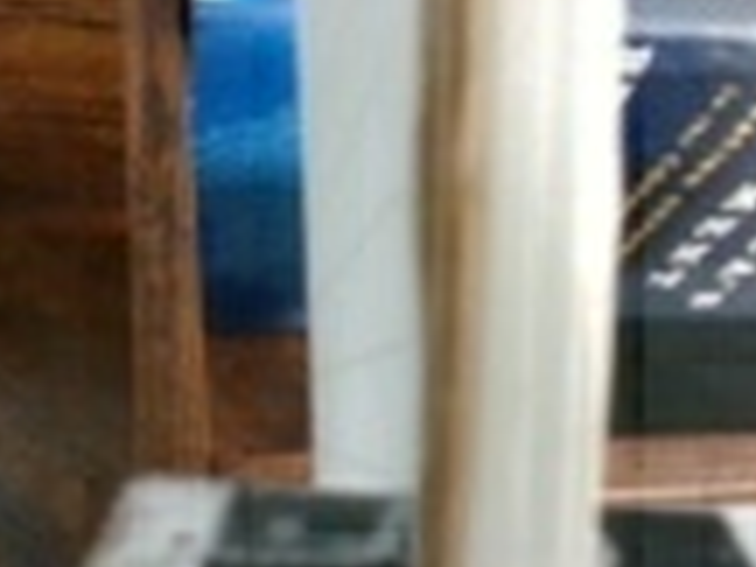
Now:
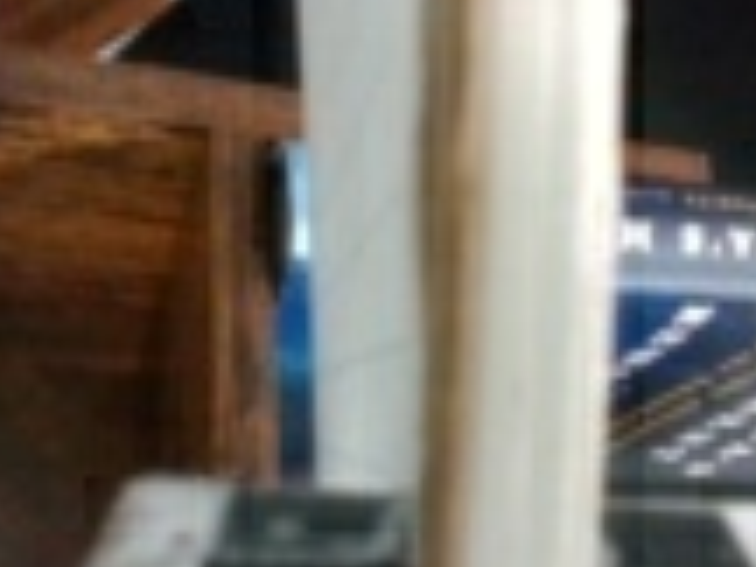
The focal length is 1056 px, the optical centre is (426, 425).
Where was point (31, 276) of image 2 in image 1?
out of view
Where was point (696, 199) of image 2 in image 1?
out of view
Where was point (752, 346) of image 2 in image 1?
[708, 107]
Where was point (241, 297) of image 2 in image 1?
[150, 49]
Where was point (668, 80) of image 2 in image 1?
out of view
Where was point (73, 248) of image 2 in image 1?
[22, 67]
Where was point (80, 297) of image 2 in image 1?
[45, 133]
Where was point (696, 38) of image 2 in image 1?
out of view
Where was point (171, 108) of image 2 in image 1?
out of view
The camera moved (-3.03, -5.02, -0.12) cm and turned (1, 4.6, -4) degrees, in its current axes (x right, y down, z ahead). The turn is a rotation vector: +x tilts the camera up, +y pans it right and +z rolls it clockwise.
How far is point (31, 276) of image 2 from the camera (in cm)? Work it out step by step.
In image 1: out of view, so can't triangulate
Estimated depth ≈ 28.7 cm
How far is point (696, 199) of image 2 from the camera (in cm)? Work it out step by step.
In image 1: out of view, so can't triangulate
Estimated depth ≈ 24.5 cm
